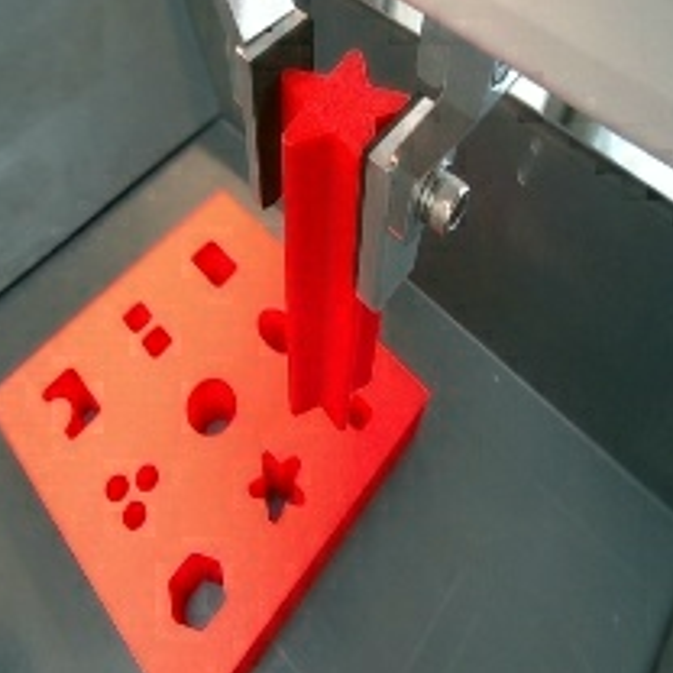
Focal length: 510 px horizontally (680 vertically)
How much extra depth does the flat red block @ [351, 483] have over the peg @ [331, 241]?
Around 207 mm
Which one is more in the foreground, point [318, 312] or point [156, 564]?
Point [318, 312]
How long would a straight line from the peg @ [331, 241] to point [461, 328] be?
Around 348 mm
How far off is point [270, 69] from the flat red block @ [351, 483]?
Around 252 mm
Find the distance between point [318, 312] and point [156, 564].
Around 221 mm
